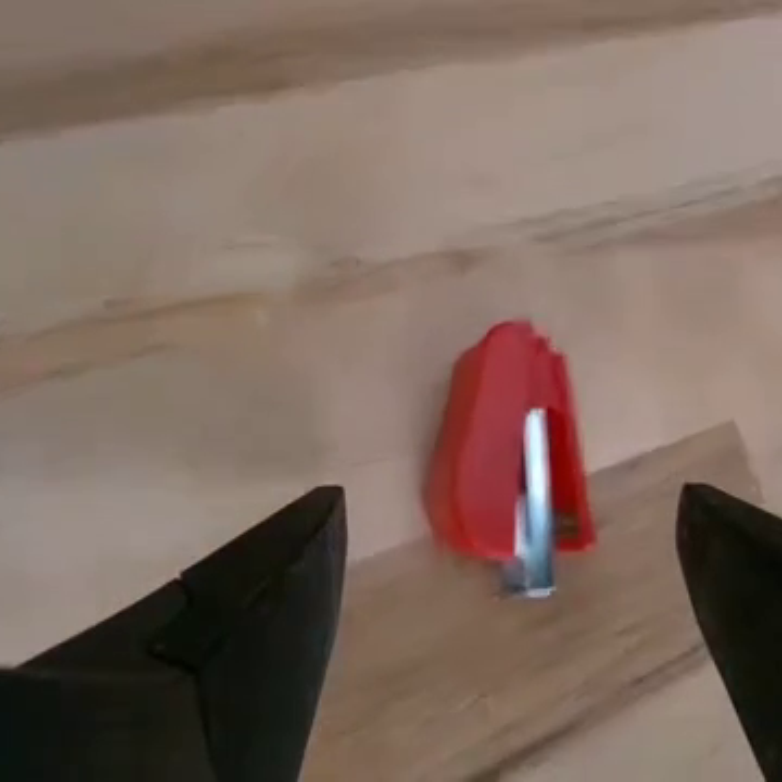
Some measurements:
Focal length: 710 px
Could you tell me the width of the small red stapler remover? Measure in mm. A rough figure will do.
27 mm
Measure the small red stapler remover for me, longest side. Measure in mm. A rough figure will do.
44 mm
